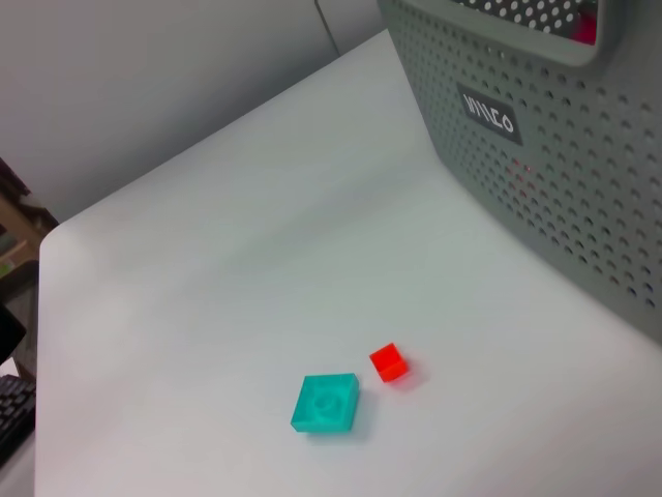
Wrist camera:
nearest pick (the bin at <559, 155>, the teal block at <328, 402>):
the bin
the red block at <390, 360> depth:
34.0 cm
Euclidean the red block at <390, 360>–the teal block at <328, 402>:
4.0 cm
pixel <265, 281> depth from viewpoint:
45.8 cm
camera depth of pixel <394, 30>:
38.7 cm
